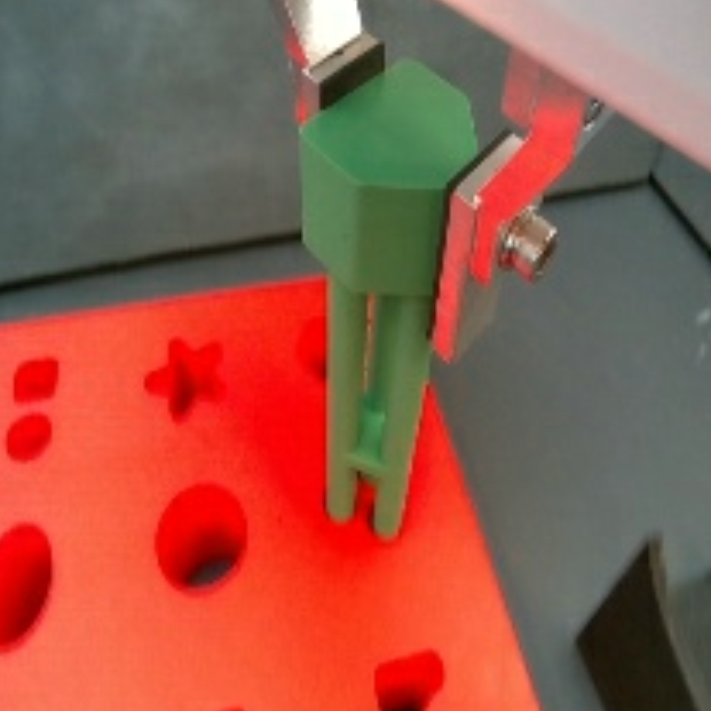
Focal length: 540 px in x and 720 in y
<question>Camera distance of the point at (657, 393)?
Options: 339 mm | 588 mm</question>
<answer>339 mm</answer>
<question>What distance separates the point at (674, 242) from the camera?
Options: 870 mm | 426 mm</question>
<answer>426 mm</answer>
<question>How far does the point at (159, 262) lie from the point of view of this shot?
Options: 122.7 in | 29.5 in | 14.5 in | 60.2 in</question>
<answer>14.5 in</answer>
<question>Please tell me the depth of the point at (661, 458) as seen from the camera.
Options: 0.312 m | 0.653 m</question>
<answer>0.312 m</answer>
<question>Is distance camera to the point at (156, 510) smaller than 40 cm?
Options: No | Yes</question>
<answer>Yes</answer>
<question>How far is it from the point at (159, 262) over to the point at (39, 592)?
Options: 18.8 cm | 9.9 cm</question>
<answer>18.8 cm</answer>
